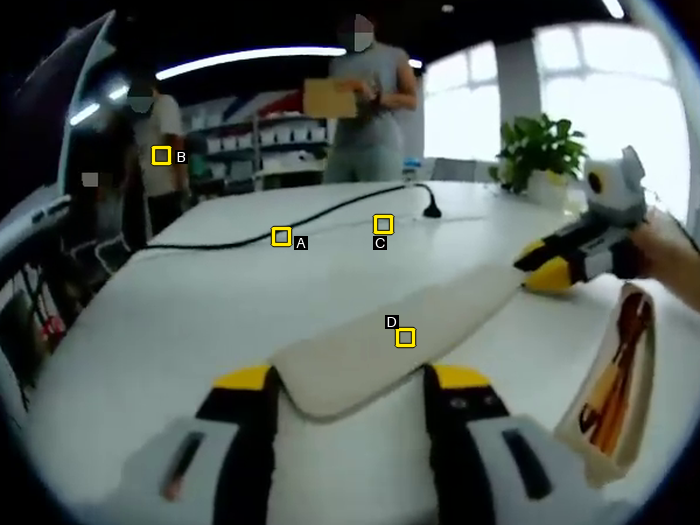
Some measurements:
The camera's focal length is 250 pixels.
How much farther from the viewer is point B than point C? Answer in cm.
66.6 cm
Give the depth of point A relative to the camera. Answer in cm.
34.5 cm
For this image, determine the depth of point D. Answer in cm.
14.0 cm
